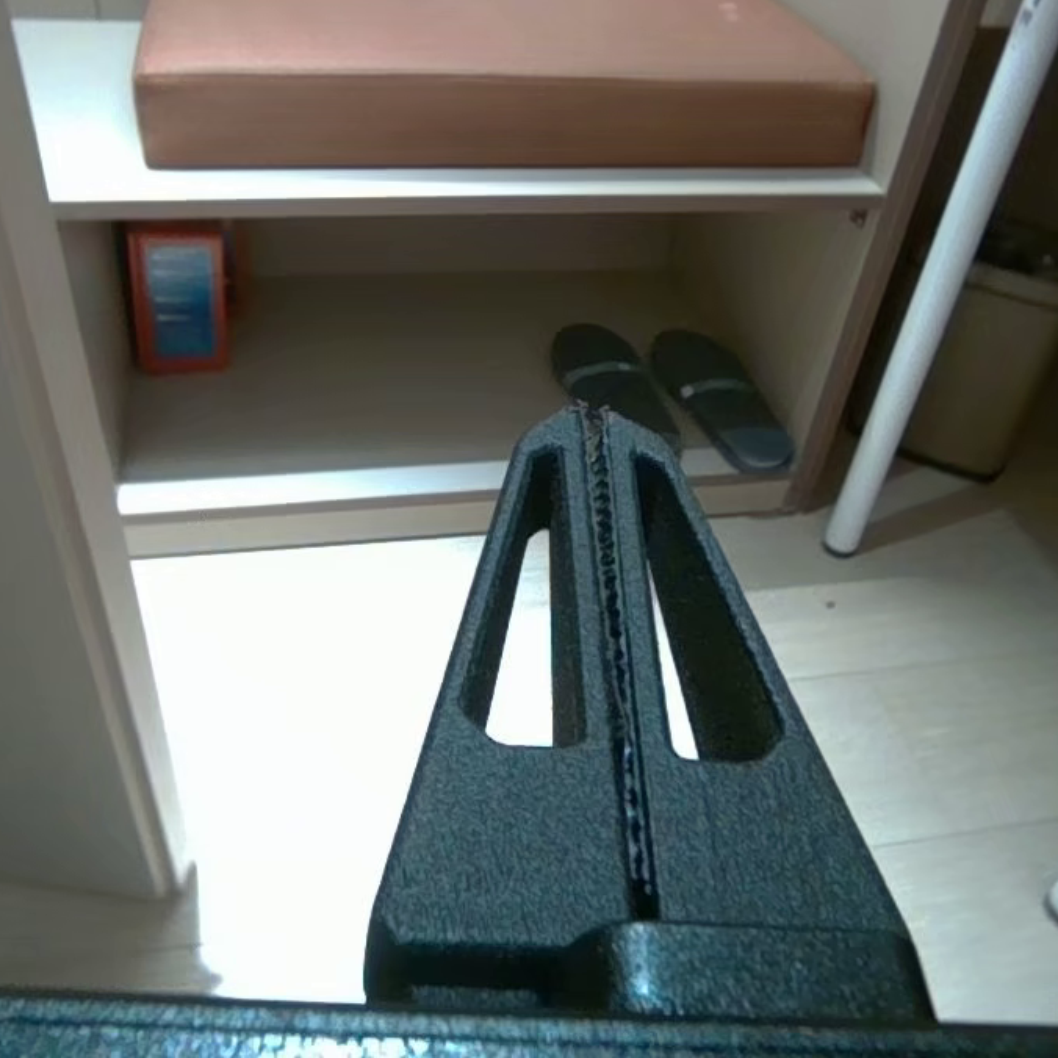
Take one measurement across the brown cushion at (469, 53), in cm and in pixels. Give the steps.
Actual size ≈ 69.3 cm
Edges: (138, 53), (844, 53)
Size in pixels = 844 − 138 = 706 px
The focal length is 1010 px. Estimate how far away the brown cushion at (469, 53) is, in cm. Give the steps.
Distance from the camera = focal length × actual size ÷ size in pixels = 1010 × 69.3 ÷ 706 = 99.1 cm
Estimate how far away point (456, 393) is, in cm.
128.4
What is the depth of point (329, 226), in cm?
140.6
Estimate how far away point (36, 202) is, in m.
0.483
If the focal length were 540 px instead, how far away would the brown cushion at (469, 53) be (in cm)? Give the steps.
Distance from the camera = focal length × actual size ÷ size in pixels = 540 × 69.3 ÷ 706 = 53.0 cm
